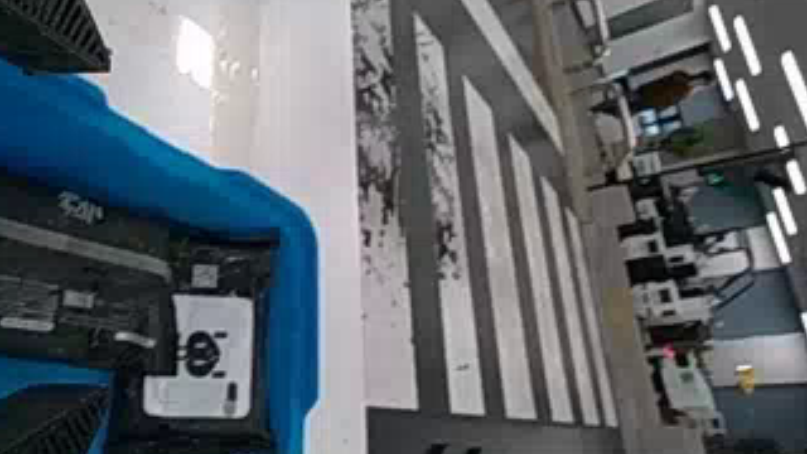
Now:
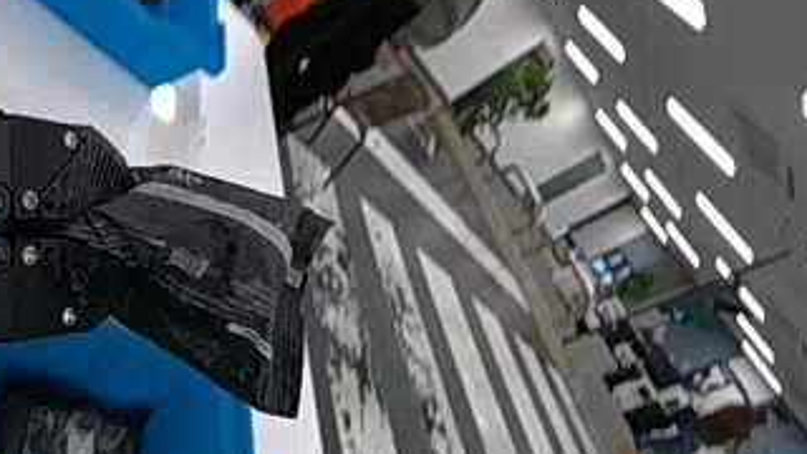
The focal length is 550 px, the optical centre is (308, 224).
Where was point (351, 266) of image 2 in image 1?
[394, 88]
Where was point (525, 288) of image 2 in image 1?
[565, 129]
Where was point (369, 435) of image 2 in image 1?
[386, 252]
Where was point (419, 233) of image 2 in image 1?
[468, 57]
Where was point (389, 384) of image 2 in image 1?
[412, 210]
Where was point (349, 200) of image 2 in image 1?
[403, 16]
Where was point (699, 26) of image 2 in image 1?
out of view
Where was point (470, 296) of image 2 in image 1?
[506, 131]
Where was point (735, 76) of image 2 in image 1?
out of view
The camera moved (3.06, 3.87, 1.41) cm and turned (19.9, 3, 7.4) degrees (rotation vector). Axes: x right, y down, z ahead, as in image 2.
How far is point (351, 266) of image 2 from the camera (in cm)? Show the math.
Match in image 1: (394, 88)
Lens distortion: small
Corrected for the turn = (394, 88) rotated by (-19.9, -3, -7.4) degrees = (357, 274)
Parallax in y = 274 - 266 = 8 px, too small to triangulate
Depth by eye ≈ 279.4 cm
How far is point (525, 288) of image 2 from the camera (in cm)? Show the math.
Match in image 1: (565, 129)
Lens distortion: small
Corrected for the turn = (565, 129) rotated by (-19.9, -3, -7.4) degrees = (527, 292)
Parallax in y = 292 - 288 = 4 px, too small to triangulate
Depth by eye ≈ 673.3 cm
